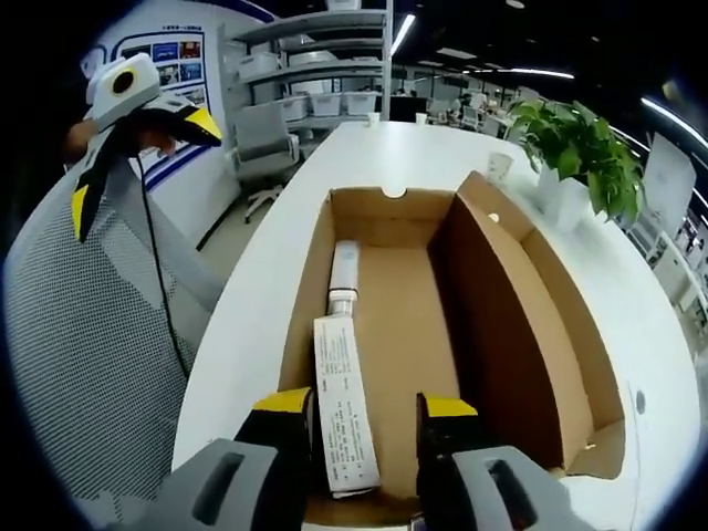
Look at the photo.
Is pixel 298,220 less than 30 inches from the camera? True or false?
true

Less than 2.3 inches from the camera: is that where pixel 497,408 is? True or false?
false

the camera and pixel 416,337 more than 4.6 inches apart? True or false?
true

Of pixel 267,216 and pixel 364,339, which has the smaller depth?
Pixel 364,339, by the look of it.

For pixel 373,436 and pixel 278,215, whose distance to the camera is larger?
Pixel 278,215 is further.

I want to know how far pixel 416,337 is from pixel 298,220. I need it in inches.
That's roughly 10.6 inches.

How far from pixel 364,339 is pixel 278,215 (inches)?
roughly 11.3 inches

